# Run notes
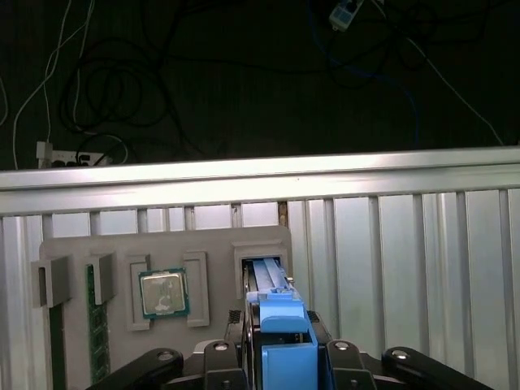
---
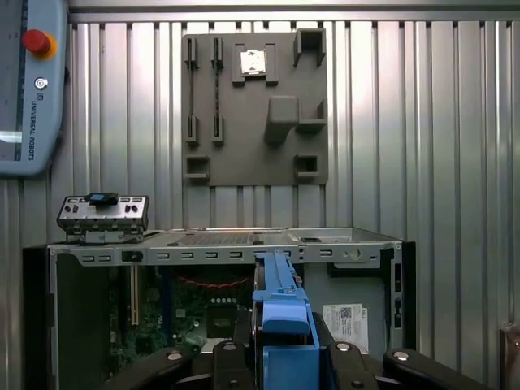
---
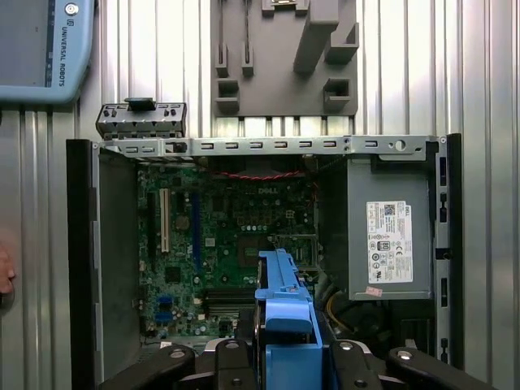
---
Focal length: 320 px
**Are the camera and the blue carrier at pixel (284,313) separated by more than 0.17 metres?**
No.

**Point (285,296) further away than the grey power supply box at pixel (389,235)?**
No.

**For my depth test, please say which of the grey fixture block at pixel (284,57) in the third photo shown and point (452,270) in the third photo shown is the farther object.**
The grey fixture block at pixel (284,57) in the third photo shown.

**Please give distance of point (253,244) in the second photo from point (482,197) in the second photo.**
Roughly 0.370 metres.

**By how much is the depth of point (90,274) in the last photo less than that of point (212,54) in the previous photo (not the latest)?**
0.144 metres.

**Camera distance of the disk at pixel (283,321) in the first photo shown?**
Roughly 0.123 metres.

